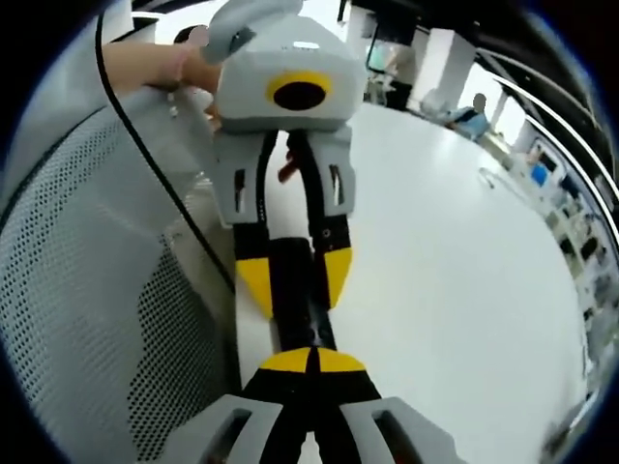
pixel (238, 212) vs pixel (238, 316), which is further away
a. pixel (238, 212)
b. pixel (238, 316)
b. pixel (238, 316)
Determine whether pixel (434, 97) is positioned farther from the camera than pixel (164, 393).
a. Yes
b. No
a. Yes
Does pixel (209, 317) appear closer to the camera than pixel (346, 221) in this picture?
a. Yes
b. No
b. No
